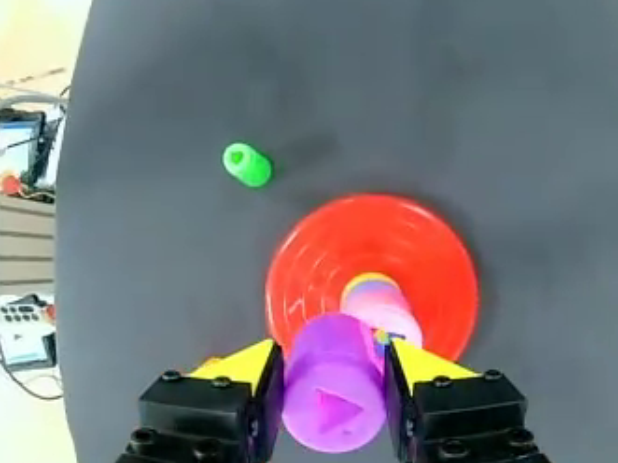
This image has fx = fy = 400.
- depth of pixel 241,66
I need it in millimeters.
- Roughly 347 mm.
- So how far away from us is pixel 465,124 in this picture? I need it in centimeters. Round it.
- Roughly 31 cm.
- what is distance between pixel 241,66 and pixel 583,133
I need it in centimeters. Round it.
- Roughly 33 cm.
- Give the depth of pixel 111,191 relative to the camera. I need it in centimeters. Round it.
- Roughly 36 cm.
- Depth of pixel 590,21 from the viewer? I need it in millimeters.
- Roughly 290 mm.
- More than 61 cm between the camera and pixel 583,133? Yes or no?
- No.
